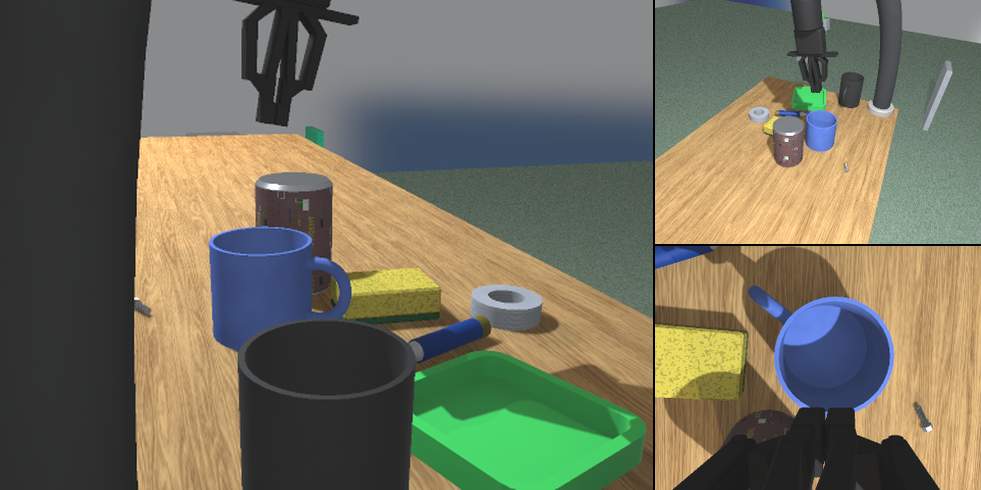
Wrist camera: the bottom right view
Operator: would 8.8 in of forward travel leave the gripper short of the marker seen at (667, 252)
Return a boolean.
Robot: False
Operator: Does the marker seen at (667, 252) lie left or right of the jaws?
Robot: Left
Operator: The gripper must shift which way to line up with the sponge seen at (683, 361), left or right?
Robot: Left
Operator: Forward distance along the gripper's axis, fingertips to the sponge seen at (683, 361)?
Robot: 12 cm
